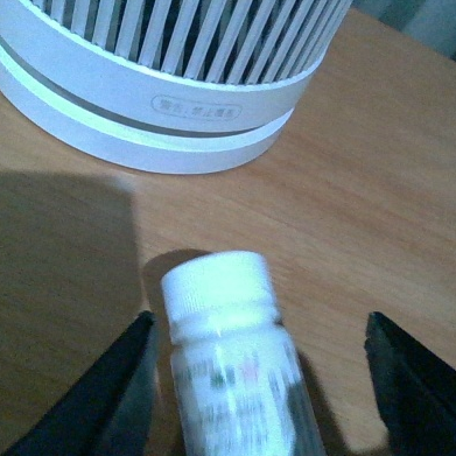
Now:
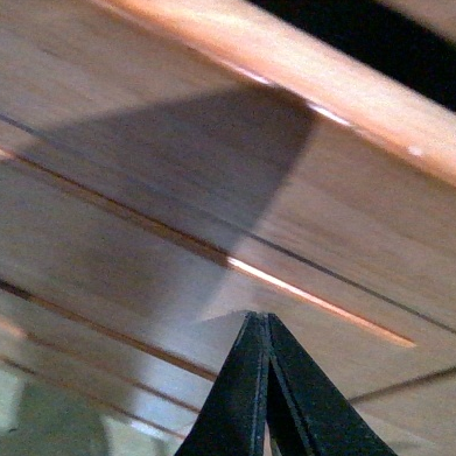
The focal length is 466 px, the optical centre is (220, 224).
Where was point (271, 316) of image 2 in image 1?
on the gripper
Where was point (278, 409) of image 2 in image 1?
on the gripper
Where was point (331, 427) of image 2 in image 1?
on the gripper
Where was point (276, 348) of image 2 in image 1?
on the gripper
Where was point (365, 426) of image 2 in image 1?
on the gripper
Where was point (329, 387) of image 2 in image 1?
on the gripper
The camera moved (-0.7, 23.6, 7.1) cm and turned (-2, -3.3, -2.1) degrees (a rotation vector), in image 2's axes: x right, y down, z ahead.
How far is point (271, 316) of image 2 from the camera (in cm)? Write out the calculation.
Match in image 1: it moves with the camera, so can't triangulate
Estimated depth ~ 8.5 cm
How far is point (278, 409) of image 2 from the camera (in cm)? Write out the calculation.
Match in image 1: it moves with the camera, so can't triangulate
Estimated depth ~ 8.0 cm
